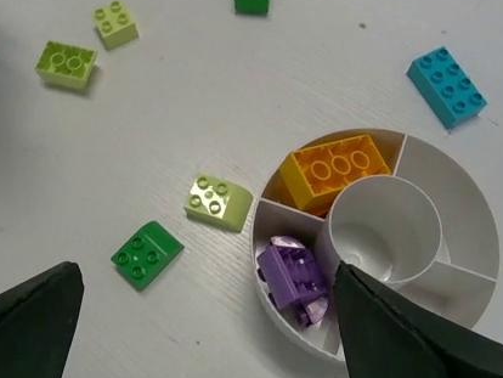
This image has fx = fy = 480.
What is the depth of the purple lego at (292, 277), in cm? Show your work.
Actual span ≈ 3.9 cm
Edge pixels: (277, 246), (305, 303)
Apparent span = √((305 − 277)² + (303 − 246)²) = 64 px
Distance = focal length × actual span ÷ apparent span = 480 × 3.9 ÷ 64 = 29.2 cm
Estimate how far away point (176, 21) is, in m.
0.448
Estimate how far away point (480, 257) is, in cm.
29.8
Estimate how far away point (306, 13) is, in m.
0.443
